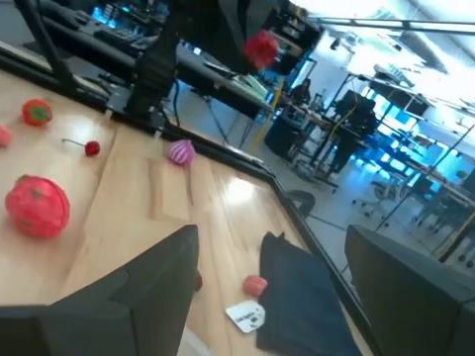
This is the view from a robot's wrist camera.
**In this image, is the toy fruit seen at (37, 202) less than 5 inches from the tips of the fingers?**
No

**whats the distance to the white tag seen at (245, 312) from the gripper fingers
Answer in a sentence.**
Measured at the fingertips, my distance to the white tag seen at (245, 312) is 11.3 inches.

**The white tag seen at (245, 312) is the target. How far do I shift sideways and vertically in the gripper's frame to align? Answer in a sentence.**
The alignment correction needed for the white tag seen at (245, 312) in the gripper frame is 0.5 inches left and 8.4 inches down.

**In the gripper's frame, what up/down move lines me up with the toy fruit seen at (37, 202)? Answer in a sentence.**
The gripper's vertical error to the toy fruit seen at (37, 202), expressed in its own frame, is 2.6 inches down.

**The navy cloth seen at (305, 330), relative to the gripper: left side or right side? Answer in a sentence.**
Horizontally, the navy cloth seen at (305, 330) is offset from the gripper to the right.

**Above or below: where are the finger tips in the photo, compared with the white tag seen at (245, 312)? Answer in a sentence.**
The finger tips appear above the white tag seen at (245, 312) in the photo.

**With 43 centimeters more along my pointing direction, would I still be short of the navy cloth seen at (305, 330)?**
No

